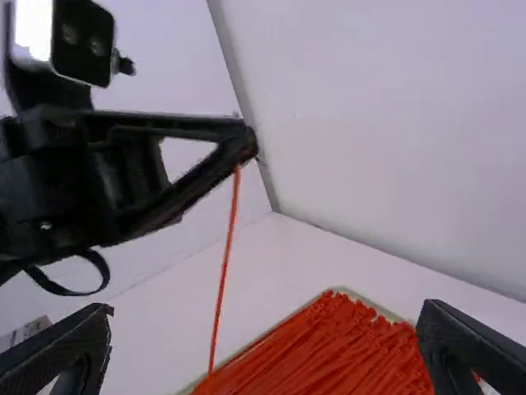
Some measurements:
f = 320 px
How far left or right should I steer the arm to line up with the strap? Reply in plain English.
To line the gripper up with the strap, it needs to move 8.8 cm left.
From the fingertips, how far forward (along the gripper axis) is the strap? Reply in plain English.
Counting only the direction the gripper points, the strap is ahead of the jaw tips by 6.3 cm.
